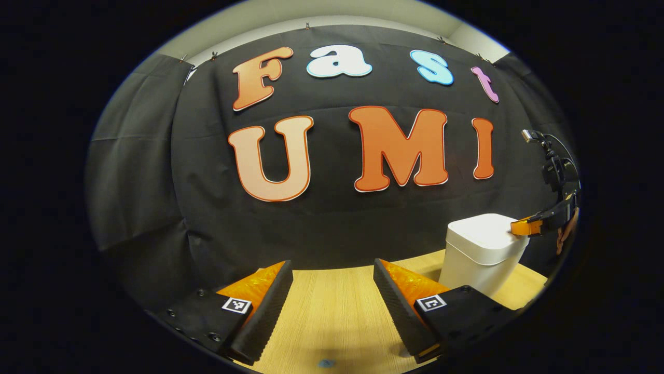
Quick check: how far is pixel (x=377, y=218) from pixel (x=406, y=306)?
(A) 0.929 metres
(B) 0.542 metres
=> B
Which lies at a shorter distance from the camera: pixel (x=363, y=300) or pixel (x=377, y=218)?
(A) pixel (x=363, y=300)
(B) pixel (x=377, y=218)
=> A
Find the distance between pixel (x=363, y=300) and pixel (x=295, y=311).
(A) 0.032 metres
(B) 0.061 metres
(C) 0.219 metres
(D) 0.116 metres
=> C
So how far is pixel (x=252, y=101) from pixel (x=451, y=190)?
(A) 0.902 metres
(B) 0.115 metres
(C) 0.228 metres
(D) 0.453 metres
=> A
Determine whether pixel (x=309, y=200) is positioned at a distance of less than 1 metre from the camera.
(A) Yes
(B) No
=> A
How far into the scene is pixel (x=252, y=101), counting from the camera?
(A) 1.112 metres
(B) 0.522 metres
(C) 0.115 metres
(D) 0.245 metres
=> B
